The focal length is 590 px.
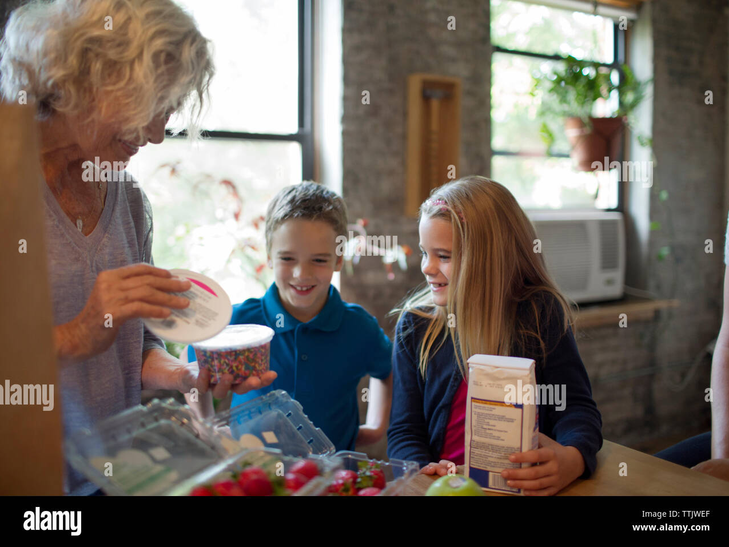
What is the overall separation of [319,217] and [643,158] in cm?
279

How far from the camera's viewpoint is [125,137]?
1.04 m

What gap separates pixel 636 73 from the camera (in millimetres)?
3664

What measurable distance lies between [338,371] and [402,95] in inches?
61.5

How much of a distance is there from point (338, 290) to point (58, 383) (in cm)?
198

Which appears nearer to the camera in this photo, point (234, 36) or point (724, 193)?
point (234, 36)

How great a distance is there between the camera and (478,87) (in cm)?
299

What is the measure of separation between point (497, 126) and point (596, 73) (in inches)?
23.9

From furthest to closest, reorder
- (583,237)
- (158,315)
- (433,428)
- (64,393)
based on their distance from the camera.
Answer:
1. (583,237)
2. (433,428)
3. (64,393)
4. (158,315)

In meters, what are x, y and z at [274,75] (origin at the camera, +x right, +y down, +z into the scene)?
(-0.41, -0.91, 2.69)

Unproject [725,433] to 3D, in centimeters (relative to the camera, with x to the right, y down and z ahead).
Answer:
(92, 41, 150)

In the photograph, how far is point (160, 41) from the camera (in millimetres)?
999

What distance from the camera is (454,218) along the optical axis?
1.48m

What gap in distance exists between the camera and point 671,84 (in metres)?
3.65

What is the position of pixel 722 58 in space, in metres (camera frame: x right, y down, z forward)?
(2.35, -1.41, 3.86)

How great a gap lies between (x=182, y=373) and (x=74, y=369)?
207 mm

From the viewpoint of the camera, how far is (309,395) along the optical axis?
5.37 feet

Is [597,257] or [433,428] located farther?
[597,257]

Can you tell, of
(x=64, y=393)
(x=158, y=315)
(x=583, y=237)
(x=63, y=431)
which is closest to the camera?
(x=63, y=431)

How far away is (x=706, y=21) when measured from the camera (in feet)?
12.4

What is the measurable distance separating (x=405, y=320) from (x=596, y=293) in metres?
2.22

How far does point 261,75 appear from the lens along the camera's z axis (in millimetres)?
2660

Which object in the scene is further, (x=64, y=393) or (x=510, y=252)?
(x=510, y=252)
